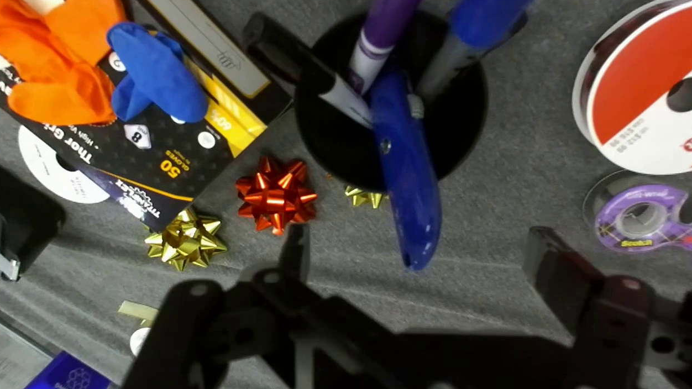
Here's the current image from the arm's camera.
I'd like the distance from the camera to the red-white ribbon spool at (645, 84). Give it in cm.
22.2
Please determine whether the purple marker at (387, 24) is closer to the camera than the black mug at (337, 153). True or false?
true
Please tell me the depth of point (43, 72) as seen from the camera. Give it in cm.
22.9
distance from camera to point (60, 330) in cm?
47.9
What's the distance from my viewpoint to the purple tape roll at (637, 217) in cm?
27.6
